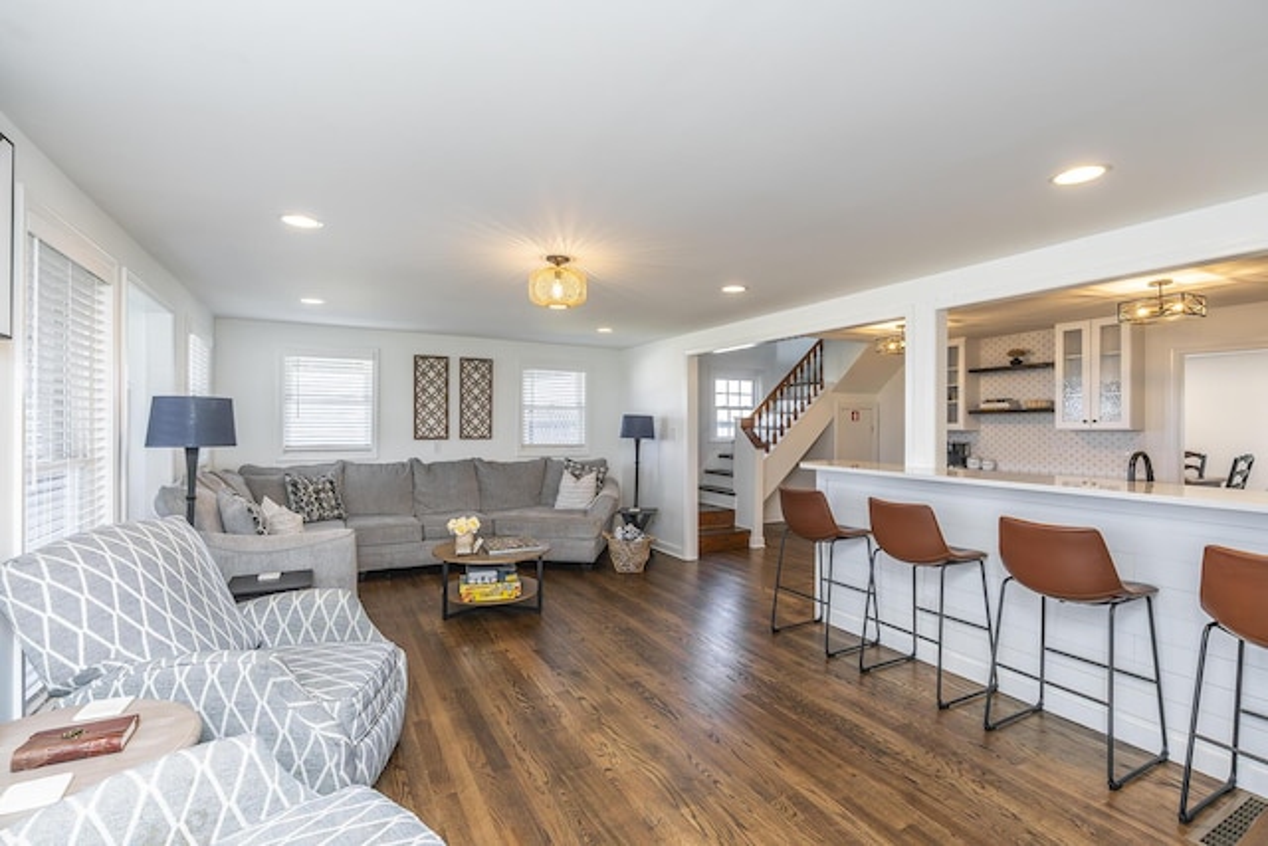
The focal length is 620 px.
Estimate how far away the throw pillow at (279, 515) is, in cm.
459.8
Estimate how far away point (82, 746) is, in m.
1.440
